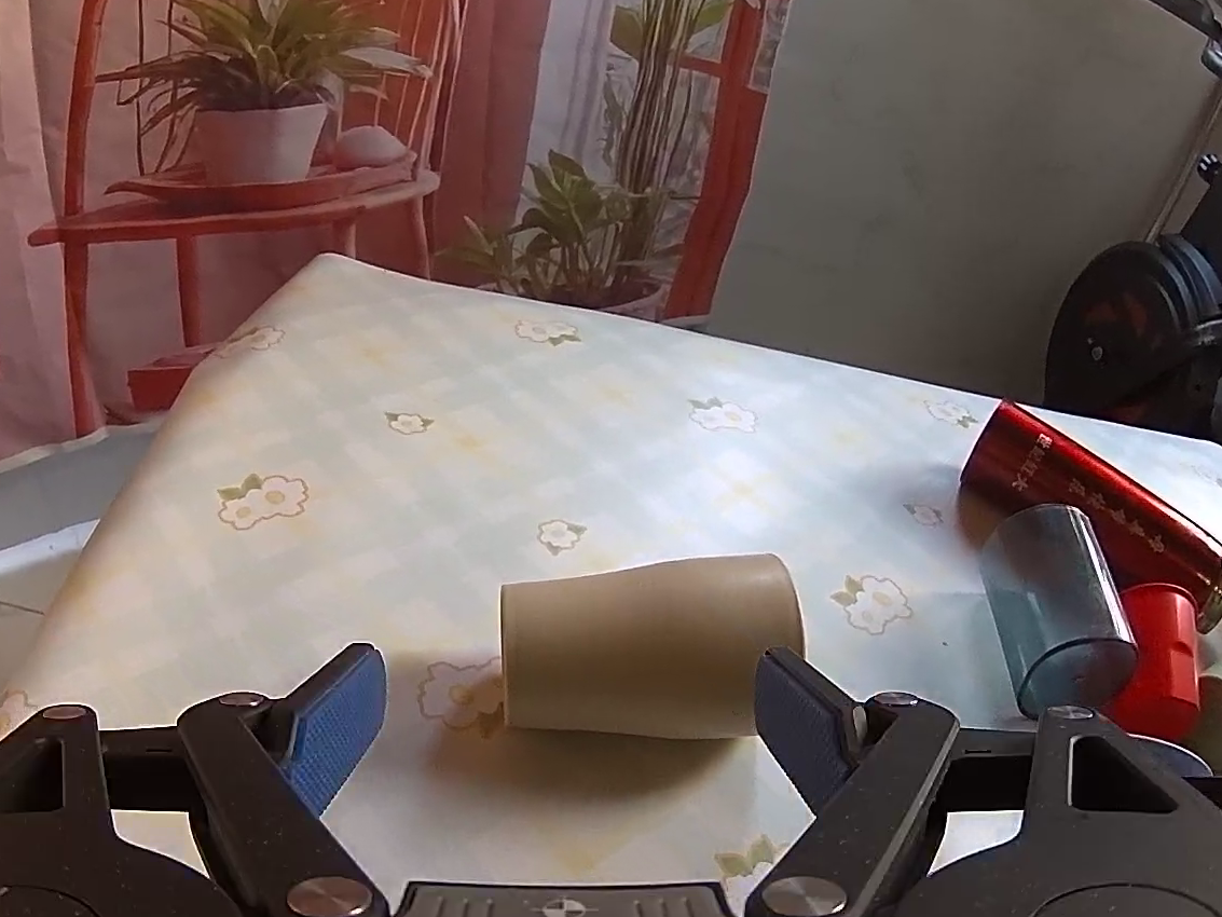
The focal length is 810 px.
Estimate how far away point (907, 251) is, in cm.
146.0
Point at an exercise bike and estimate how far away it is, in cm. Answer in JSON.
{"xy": [1153, 341], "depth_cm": 111.6}
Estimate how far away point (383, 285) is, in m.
0.575
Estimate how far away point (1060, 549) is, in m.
0.342
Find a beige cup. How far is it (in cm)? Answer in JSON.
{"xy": [656, 647], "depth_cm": 27.0}
